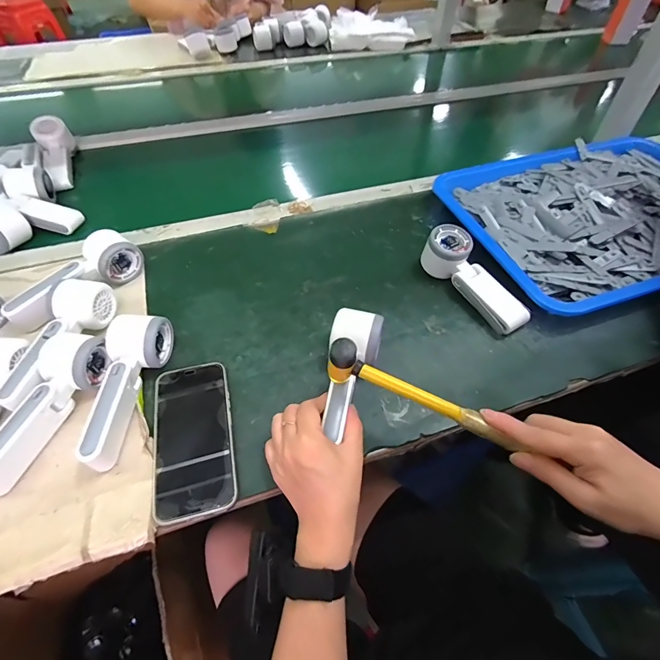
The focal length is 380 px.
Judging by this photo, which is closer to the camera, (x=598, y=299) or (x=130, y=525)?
(x=130, y=525)

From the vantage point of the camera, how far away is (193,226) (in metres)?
0.59

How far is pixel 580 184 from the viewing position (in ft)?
1.95

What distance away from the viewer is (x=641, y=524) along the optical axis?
271mm

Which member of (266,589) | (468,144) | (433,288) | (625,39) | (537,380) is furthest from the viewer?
(468,144)

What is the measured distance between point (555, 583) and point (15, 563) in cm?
97.3

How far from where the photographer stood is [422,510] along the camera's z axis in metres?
0.52

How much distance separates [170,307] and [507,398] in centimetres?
43.2

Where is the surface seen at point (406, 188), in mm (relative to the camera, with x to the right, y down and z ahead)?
(138, -254, 682)

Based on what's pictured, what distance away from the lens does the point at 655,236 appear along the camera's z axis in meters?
0.54

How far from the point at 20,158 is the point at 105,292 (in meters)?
0.40

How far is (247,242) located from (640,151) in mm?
740

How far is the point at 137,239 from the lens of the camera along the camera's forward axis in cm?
57.9

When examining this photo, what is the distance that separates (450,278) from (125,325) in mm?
412

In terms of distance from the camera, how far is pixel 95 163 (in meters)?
0.82

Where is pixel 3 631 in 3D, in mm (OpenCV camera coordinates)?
(-546, 503, 633)

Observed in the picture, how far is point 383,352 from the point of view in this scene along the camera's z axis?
461 mm

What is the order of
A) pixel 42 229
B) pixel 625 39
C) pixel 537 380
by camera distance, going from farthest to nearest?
pixel 625 39
pixel 42 229
pixel 537 380

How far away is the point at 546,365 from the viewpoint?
1.483 ft

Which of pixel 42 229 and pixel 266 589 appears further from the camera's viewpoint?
pixel 42 229

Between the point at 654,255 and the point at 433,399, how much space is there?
441 millimetres

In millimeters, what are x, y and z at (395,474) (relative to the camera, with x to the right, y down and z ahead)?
(182, 399, 1045)

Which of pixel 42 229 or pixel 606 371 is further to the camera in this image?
pixel 42 229
